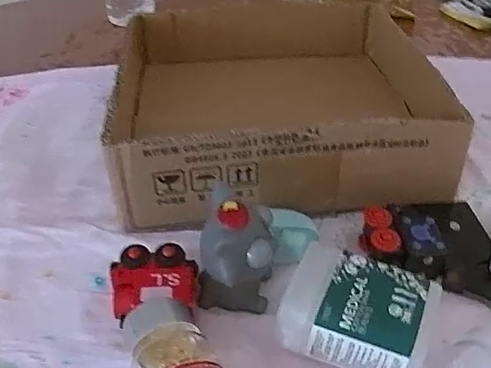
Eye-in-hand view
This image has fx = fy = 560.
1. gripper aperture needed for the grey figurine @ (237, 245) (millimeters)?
41 millimeters.
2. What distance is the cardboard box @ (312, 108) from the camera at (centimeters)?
47.1 centimeters.
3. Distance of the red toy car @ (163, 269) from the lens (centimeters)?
32.8 centimeters.
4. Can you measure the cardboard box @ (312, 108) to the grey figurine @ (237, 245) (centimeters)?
22.9 centimeters.
